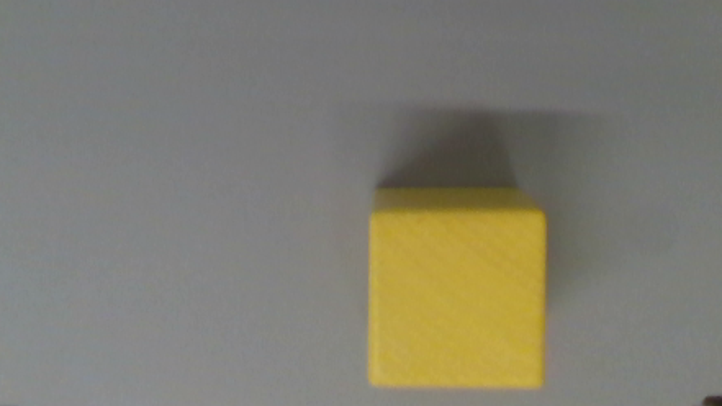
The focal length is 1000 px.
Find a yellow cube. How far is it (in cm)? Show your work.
Position in the image: (457, 293)
Edges: (457, 189), (457, 387)
Apparent span = 387 - 189 = 198 px
Actual span ~ 5.3 cm
Depth = focal length * actual span / apparent span = 1000 * 5.3 / 198 = 26.8 cm
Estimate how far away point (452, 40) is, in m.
0.291
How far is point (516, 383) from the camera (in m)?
0.248
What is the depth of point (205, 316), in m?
0.291
